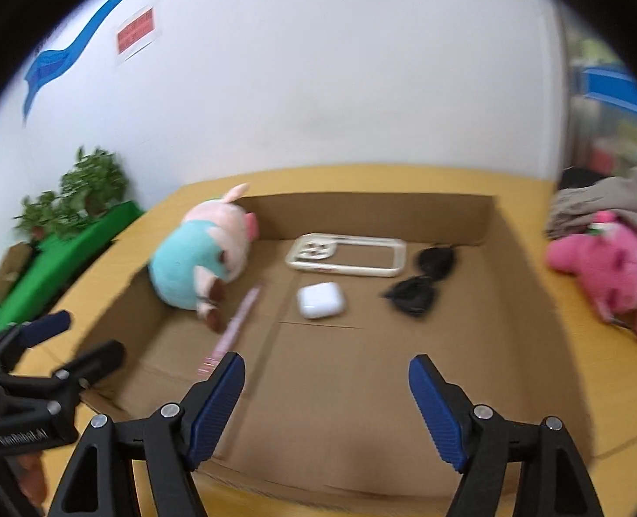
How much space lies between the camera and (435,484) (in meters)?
0.129

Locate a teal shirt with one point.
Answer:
[197, 260]

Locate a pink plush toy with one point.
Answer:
(613, 265)

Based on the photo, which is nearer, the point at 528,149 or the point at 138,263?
the point at 138,263

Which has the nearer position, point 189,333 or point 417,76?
point 189,333

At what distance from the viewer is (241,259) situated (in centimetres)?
33.7

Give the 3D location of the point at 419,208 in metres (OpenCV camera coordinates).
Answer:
(0.140, -0.071, 0.351)

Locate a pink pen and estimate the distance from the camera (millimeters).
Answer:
[237, 326], 290 millimeters

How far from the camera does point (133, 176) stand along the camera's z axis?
0.972 metres

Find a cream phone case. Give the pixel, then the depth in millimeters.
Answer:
[350, 256], 369 millimeters

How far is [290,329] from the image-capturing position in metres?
0.280

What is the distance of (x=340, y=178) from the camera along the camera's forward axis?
2.261 feet

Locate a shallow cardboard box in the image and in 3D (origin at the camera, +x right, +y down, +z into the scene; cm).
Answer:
[368,208], at (7.0, -7.1, 37.1)

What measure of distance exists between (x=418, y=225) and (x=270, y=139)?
2.063 ft

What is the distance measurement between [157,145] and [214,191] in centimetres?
40.7

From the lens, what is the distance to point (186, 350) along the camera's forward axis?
26.8 cm

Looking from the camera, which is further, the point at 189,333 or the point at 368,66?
the point at 368,66

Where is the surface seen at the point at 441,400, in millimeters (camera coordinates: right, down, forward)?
(40, 45, 71)

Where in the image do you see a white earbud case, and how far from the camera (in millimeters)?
[321,300], 285 millimeters

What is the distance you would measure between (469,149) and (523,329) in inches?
26.77

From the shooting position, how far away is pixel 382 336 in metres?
0.254

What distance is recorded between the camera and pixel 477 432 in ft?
0.184

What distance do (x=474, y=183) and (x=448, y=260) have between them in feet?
1.375
